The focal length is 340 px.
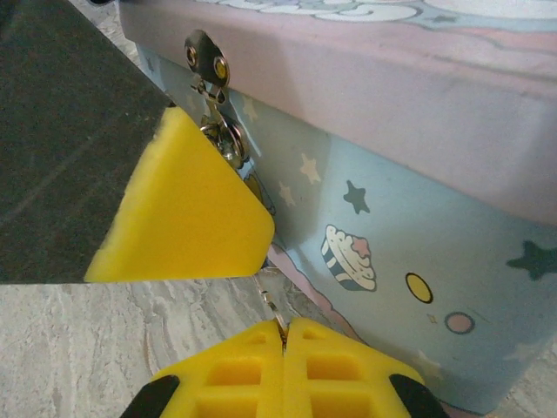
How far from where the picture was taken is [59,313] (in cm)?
21.2

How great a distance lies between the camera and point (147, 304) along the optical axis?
7.51 inches

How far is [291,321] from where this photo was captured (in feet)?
0.290

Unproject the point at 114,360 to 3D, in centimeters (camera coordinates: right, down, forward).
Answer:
(-8.8, 8.0, 17.8)

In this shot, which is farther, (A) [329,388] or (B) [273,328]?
(B) [273,328]

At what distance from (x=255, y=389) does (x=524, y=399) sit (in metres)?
0.105

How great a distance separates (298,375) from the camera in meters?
0.064

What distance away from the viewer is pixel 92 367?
18.1 centimetres

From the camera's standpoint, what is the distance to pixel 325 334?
0.081m

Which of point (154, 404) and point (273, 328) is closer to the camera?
point (154, 404)

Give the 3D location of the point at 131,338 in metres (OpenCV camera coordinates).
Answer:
(-0.080, 0.070, 0.182)

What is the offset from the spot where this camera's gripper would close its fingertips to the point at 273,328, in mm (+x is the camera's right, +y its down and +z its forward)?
(-3, -6, -9)

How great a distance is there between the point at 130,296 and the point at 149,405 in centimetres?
15.9

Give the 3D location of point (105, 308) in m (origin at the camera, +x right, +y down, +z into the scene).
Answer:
(-0.104, 0.059, 0.200)

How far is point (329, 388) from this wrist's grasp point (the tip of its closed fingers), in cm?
3.5

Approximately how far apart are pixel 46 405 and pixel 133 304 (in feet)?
0.213

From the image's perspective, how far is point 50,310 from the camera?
0.710 ft

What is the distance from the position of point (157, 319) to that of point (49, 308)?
0.295 ft

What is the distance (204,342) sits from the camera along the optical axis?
165 millimetres

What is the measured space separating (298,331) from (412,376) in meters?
0.028

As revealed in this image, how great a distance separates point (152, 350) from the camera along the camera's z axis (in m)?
0.173
